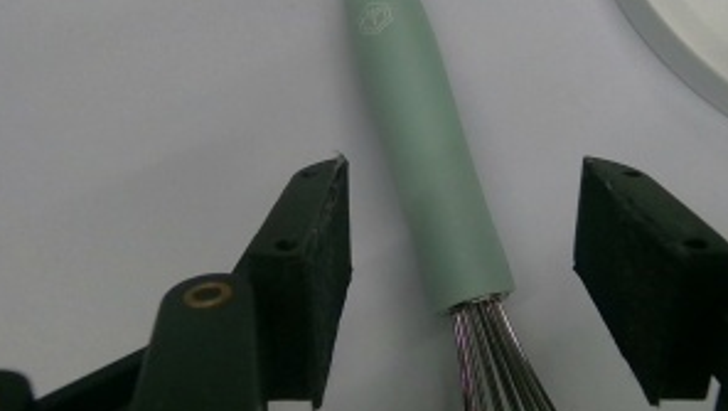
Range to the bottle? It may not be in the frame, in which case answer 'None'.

None

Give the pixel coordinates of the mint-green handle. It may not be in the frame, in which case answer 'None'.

(x=416, y=107)

